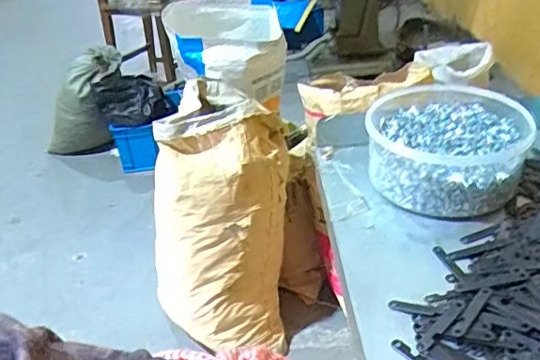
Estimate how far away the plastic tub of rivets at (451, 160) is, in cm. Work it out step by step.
Endpoints: (366, 132), (536, 132)
Actual size ≈ 17.0 cm
Size in pixels = 536 − 366 = 170 px
Focal length ≈ 540 px
Distance = focal length × actual size ÷ size in pixels = 540 × 17.0 ÷ 170 = 54.0 cm
